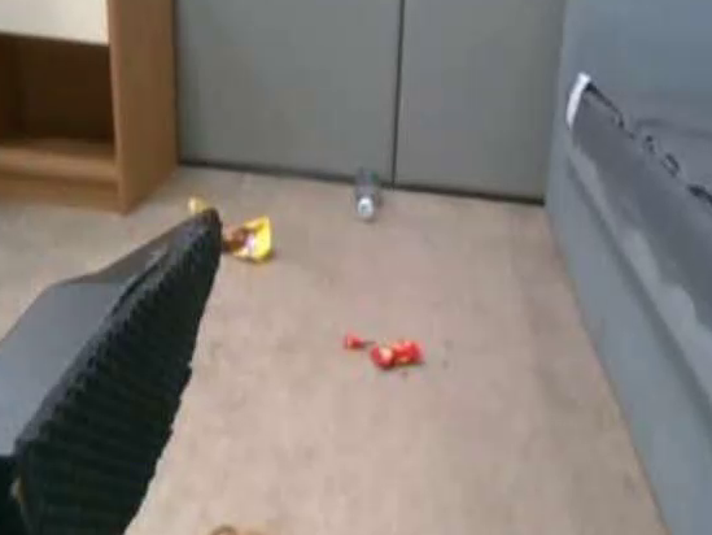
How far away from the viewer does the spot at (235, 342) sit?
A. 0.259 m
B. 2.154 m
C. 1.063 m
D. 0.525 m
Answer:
C.
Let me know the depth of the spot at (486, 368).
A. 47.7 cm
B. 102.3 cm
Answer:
B.
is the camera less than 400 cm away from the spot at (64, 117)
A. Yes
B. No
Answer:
A.
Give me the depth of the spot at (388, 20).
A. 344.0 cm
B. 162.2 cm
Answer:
B.
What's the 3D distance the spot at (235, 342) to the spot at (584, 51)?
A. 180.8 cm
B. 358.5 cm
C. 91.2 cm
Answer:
C.
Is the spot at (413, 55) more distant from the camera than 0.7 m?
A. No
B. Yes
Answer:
B.
